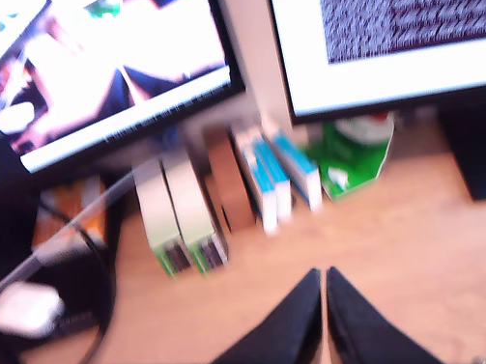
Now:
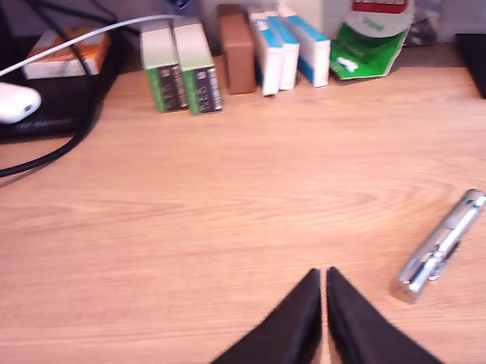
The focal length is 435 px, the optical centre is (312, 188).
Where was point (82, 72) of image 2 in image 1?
[89, 243]
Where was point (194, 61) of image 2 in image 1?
[196, 227]
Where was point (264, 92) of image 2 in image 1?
[265, 228]
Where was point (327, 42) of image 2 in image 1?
[315, 171]
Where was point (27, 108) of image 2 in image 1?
[50, 312]
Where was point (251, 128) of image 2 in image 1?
[261, 283]
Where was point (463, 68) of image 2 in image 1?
[449, 153]
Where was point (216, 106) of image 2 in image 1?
[223, 259]
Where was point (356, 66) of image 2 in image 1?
[346, 176]
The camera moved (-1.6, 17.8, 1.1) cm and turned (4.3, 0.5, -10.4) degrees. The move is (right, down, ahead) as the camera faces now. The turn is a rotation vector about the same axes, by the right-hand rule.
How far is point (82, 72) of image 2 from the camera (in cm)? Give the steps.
In image 1: (89, 243)
Lens distortion: small
Corrected for the turn = (89, 243) rotated by (-4.3, -0.5, 10.4) degrees = (73, 234)
Disparity in y = 234 − 72 = 162 px
Pixels from centre = 234 − 188 = 46 px
Depth = (focal length × move down − pixels from centre × move ahead) ÷ disparity = (435 × 17.8 − 46 × 1.1) ÷ 162 = (7743 − 50.6) ÷ 162 = 7692.4 ÷ 162 = 47.5 cm
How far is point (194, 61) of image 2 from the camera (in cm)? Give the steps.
In image 1: (196, 227)
Lens distortion: small
Corrected for the turn = (196, 227) rotated by (-4.3, -0.5, 10.4) degrees = (183, 238)
Disparity in y = 238 − 61 = 177 px
Pixels from centre = 238 − 188 = 50 px
Depth = (focal length × move down − pixels from centre × move ahead) ÷ disparity = (435 × 17.8 − 50 × 1.1) ÷ 177 = (7743 − 55) ÷ 177 = 7688 ÷ 177 = 43.4 cm
